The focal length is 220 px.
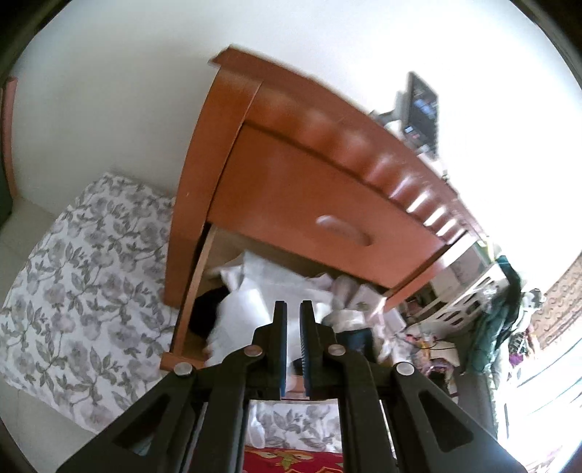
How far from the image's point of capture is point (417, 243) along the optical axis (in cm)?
32.9

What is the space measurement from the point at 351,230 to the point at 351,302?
0.17 meters

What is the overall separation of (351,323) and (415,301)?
2.750 ft

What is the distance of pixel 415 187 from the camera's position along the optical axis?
250 millimetres

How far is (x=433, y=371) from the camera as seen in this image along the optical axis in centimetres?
67.6

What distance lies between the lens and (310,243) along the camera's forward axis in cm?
32.9

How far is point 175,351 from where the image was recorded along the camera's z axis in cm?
20.0

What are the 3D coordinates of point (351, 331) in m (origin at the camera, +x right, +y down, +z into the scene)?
(0.103, 0.135, 0.342)

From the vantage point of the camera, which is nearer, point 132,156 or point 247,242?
point 247,242

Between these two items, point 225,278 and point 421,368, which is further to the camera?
point 421,368

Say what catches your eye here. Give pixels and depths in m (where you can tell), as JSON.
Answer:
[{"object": "white cloth", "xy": [240, 320]}, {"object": "open drawer", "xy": [189, 291], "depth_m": 0.254}]

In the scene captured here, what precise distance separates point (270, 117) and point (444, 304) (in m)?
0.89

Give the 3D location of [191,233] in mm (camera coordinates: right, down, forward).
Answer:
(-142, -24, 301)

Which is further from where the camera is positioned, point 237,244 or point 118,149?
point 118,149

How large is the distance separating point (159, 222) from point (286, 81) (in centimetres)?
55.9

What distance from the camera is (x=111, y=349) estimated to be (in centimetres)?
30.8

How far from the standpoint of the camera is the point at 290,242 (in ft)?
1.07

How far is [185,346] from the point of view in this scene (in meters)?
0.25
